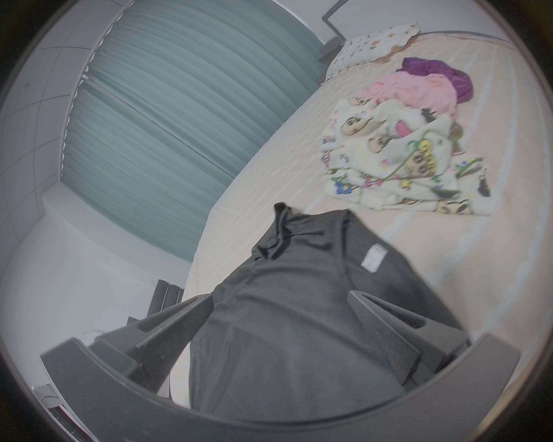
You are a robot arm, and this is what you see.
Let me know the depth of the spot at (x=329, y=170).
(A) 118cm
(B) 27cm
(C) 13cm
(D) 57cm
(B) 27cm
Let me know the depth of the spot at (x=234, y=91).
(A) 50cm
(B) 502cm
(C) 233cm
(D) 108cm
(D) 108cm
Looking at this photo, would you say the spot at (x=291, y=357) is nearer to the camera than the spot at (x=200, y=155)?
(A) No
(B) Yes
(B) Yes
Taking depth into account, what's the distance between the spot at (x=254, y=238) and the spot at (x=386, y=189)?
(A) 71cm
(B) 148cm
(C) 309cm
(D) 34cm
(D) 34cm
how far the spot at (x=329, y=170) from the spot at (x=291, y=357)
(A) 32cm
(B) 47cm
(A) 32cm
